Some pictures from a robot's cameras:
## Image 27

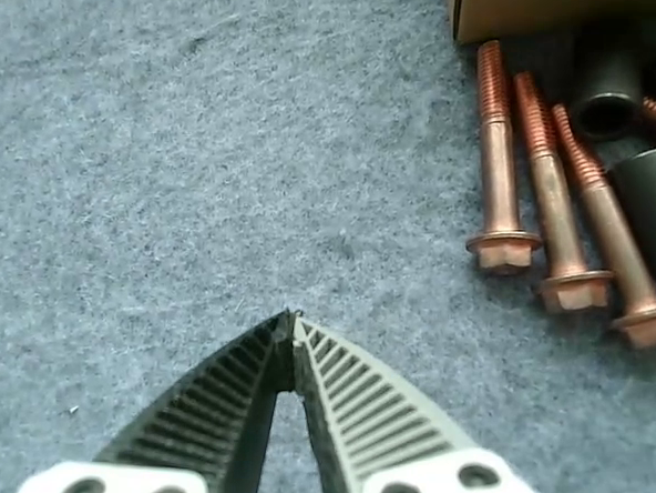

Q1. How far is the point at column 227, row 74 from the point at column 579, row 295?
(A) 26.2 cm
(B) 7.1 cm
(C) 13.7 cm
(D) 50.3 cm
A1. (C) 13.7 cm

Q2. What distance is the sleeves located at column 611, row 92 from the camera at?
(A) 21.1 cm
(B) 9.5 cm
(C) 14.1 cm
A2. (C) 14.1 cm

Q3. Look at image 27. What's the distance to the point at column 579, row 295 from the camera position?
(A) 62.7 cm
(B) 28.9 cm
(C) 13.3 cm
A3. (C) 13.3 cm

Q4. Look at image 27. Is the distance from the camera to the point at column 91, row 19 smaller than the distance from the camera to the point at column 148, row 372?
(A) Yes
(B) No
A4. (B) No

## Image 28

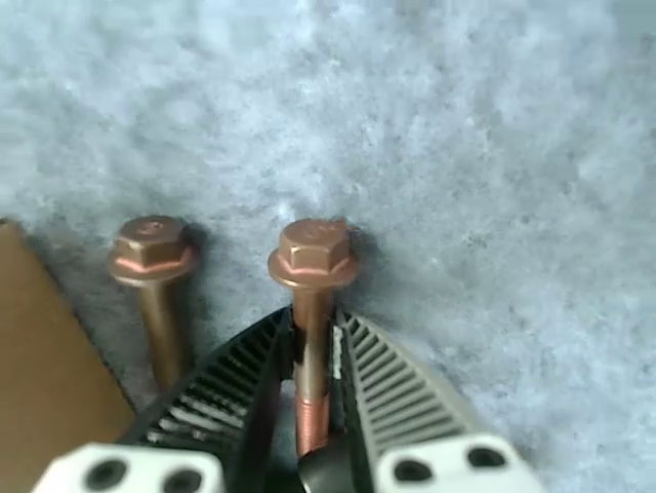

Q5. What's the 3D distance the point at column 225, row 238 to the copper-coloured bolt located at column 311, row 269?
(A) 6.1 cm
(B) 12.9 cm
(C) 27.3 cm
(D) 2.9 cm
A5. (D) 2.9 cm

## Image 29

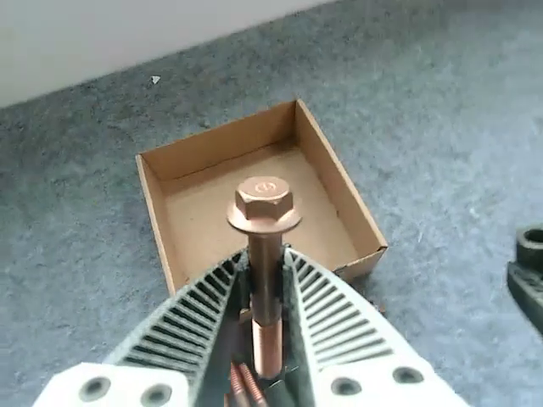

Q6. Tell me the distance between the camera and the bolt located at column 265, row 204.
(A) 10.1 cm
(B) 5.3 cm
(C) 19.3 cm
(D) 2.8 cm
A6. (A) 10.1 cm

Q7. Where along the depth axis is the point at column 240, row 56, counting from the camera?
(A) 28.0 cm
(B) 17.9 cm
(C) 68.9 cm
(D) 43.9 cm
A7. (D) 43.9 cm

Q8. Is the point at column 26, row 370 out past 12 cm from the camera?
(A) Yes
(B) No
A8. (A) Yes

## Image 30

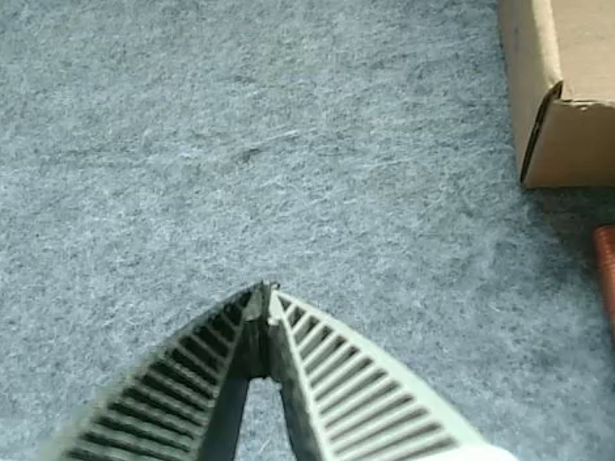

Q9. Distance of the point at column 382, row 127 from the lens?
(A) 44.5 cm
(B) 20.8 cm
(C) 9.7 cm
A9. (B) 20.8 cm

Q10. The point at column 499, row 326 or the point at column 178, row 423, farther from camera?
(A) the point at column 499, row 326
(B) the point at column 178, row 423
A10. (A) the point at column 499, row 326

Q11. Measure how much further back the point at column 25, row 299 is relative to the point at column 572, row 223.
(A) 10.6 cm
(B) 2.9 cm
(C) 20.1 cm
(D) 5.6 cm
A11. (B) 2.9 cm

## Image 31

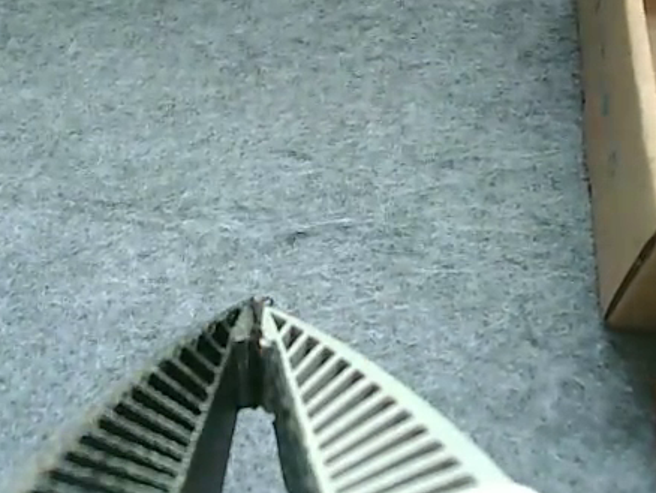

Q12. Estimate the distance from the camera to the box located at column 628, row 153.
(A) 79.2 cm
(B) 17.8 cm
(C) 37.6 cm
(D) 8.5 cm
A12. (B) 17.8 cm

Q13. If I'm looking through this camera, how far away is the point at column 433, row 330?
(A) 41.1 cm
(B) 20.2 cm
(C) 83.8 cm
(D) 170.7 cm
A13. (B) 20.2 cm

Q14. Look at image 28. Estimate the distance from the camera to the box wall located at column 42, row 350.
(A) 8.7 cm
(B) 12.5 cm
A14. (B) 12.5 cm

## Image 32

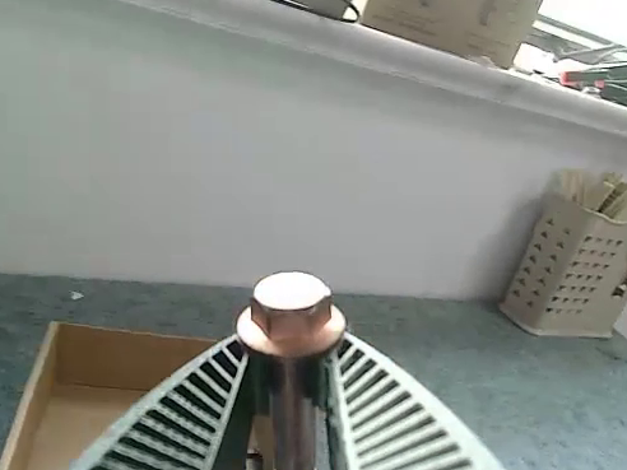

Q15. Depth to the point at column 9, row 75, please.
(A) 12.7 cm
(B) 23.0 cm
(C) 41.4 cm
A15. (C) 41.4 cm

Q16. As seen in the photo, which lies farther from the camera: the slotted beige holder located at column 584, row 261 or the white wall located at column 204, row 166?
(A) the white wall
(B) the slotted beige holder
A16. (B) the slotted beige holder

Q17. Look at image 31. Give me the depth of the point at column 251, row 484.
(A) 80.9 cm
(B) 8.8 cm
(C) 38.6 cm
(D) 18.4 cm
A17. (D) 18.4 cm

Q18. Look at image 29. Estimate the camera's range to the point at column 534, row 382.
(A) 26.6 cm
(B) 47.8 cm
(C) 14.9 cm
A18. (A) 26.6 cm

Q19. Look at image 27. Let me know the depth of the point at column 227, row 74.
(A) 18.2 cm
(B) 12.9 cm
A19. (A) 18.2 cm

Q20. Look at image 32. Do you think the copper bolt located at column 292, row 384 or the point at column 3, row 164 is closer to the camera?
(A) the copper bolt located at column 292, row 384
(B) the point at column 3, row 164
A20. (A) the copper bolt located at column 292, row 384

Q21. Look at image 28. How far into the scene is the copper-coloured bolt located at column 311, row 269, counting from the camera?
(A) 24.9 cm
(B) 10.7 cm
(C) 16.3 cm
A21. (B) 10.7 cm

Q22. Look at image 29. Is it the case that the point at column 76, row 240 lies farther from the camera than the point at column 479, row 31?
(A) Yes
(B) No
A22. (B) No

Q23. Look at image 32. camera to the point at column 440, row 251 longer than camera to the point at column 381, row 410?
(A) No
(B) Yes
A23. (B) Yes

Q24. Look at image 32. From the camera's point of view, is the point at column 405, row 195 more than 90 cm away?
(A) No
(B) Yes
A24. (A) No

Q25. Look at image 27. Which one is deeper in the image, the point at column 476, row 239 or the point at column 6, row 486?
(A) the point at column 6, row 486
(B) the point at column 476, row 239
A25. (A) the point at column 6, row 486

